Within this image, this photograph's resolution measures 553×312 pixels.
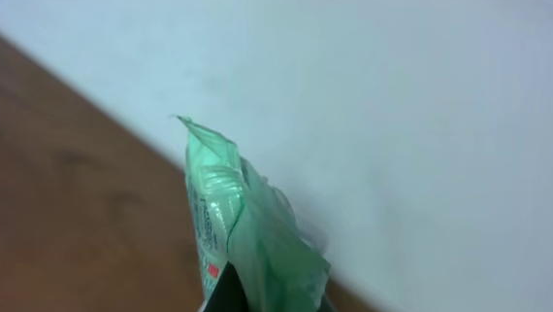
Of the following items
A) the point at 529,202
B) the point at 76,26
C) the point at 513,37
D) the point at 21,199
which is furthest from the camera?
the point at 76,26

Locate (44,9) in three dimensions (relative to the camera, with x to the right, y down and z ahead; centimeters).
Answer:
(-32.2, -20.4, 42.1)

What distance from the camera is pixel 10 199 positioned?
0.319 m

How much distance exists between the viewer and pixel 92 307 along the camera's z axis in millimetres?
284

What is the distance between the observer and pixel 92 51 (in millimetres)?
407

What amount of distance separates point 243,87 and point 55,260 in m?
0.255

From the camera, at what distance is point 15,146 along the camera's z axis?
14.26 inches

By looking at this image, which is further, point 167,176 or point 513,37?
point 167,176

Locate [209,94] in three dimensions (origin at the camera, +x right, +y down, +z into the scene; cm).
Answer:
(-7.4, -6.7, 34.4)

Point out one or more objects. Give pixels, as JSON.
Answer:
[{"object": "green packet", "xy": [243, 230]}]

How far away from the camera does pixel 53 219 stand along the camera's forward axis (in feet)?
1.062

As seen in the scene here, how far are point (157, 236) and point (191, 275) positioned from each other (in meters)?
0.061

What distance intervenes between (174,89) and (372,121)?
0.225 metres

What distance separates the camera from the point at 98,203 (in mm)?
356

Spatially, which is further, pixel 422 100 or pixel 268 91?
pixel 268 91

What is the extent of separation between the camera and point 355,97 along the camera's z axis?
282mm

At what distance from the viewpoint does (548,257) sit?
27.6 centimetres

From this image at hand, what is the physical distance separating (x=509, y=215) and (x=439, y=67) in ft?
0.460
